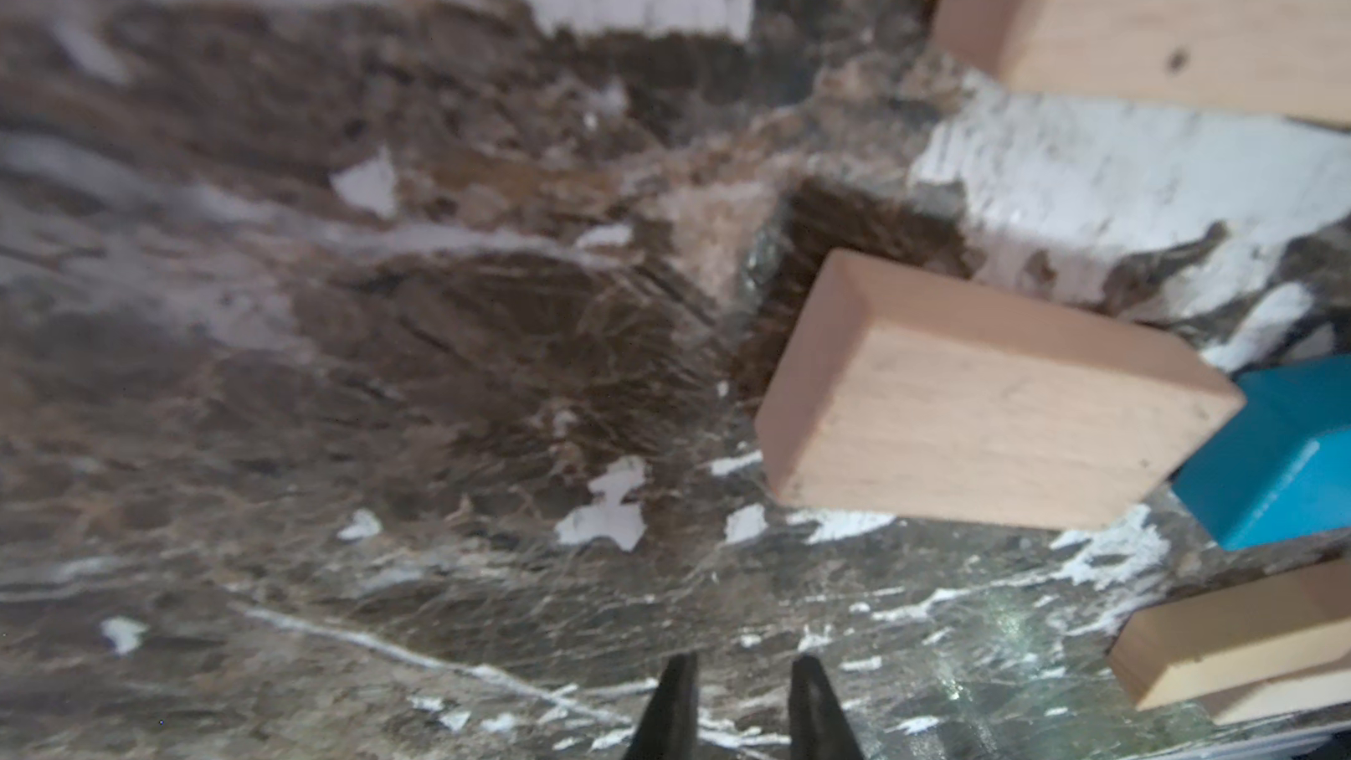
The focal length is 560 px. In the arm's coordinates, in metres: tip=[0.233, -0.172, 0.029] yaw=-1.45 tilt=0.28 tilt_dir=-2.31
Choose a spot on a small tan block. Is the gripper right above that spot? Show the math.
Small tan block: at (955, 400)
Spot straight below the gripper: (727, 584)
Gap right in the picture ~ 0.026 m
Gap up in the picture ~ 0.056 m
Picture right, in the arm's axes = (cos(yaw), sin(yaw)) = (cos(-1.45), sin(-1.45)) = (0.121, -0.993)
Picture up, in the arm's axes = (-sin(yaw), cos(yaw)) = (0.993, 0.121)
Move = gap right * picture right + gap up * picture up = 0.026 * (0.121, -0.993) + 0.056 * (0.993, 0.121) = (0.059, -0.019) m
Target = tip + move = (0.233, -0.172) + (0.059, -0.019) = (0.292, -0.191) m
Length of the move = sqrt(0.059**2 + (-0.019)**2) = 0.062 m
Lined up (within 0.02 m)? 0.062 >= 0.02, so no
